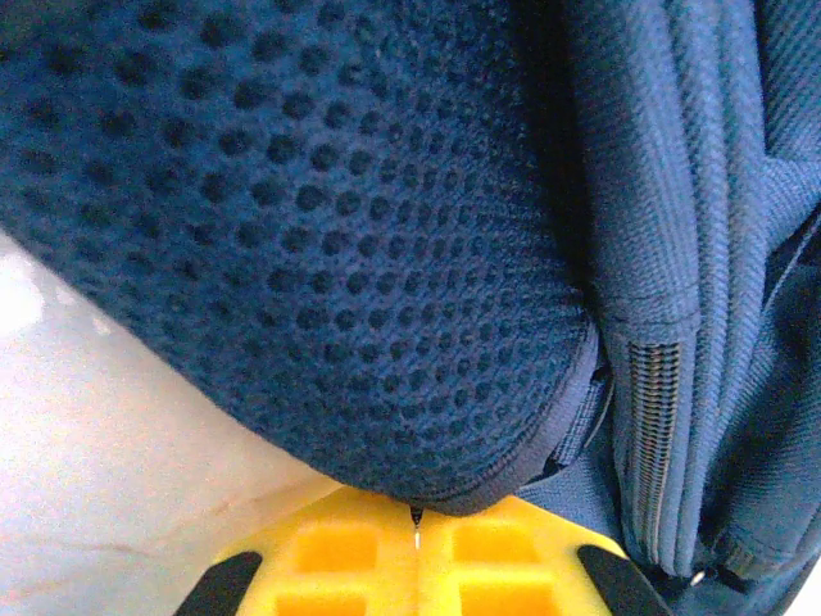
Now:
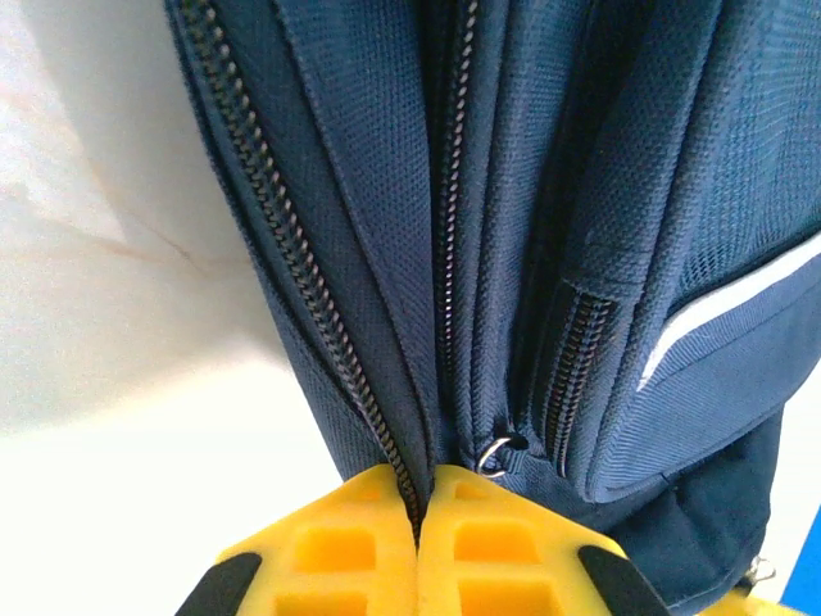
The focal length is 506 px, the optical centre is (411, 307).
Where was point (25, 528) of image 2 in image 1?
out of view
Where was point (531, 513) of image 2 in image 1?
on the gripper
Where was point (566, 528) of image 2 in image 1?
on the gripper
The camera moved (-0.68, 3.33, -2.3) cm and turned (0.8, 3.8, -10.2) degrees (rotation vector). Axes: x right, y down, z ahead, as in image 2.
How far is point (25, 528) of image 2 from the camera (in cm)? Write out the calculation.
Same point in image 1: out of view, so can't triangulate
Depth by eye ≈ 7.9 cm
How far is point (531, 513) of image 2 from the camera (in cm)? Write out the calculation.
Same point in image 1: it moves with the camera, so can't triangulate
Depth by eye ≈ 7.2 cm
